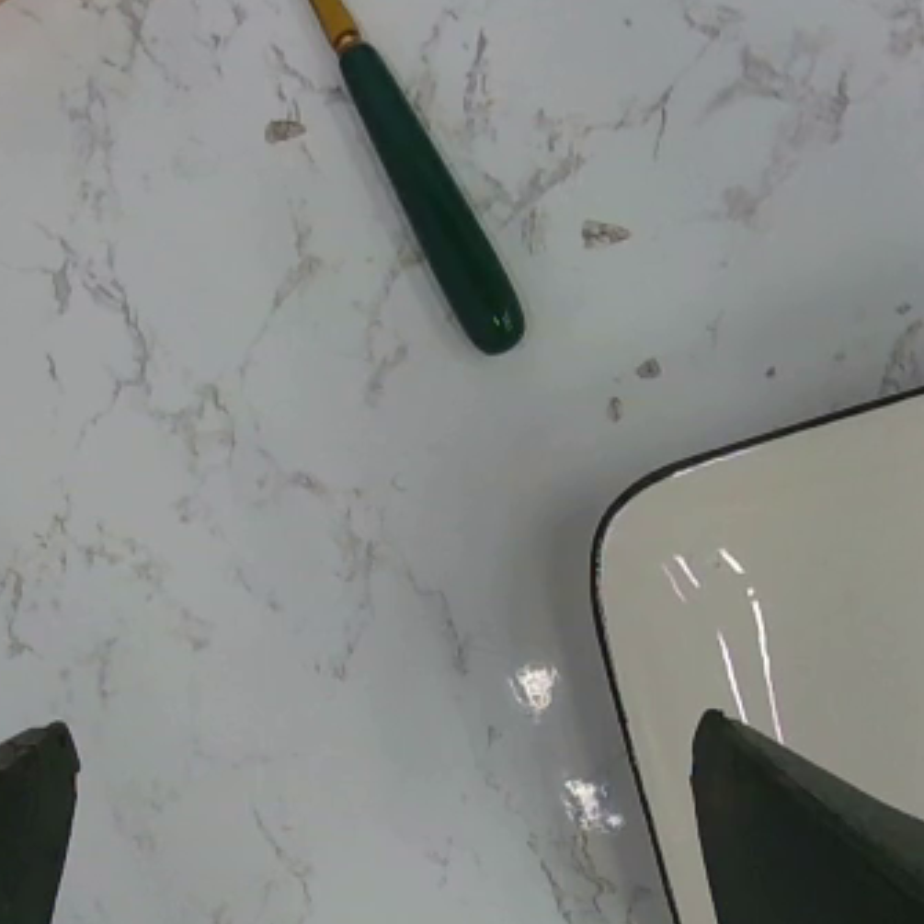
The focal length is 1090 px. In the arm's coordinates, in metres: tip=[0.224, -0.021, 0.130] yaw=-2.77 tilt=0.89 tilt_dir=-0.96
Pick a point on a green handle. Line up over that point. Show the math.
Green handle: pixel (464, 260)
Spot straight below the gripper: (523, 669)
Error right in the picture ≈ -0.012 m
Error up in the picture ≈ 0.096 m
Picture right, in the arm's axes = (cos(yaw), sin(yaw)) = (cos(-2.77), sin(-2.77)) = (-0.932, -0.363)
Picture up, in the arm's axes = (-sin(yaw), cos(yaw)) = (0.363, -0.932)
Move = error right · picture right + error up · picture up = -0.012 · (-0.932, -0.363) + 0.096 · (0.363, -0.932) = (0.046, -0.085) m
New position = tip + move = (0.224, -0.021) + (0.046, -0.085) = (0.270, -0.106) m
Distance to move = √(0.046² + (-0.085)²) = 0.097 m
Lined up before the move (within 0.02 m)? 0.097 ≥ 0.02, so no
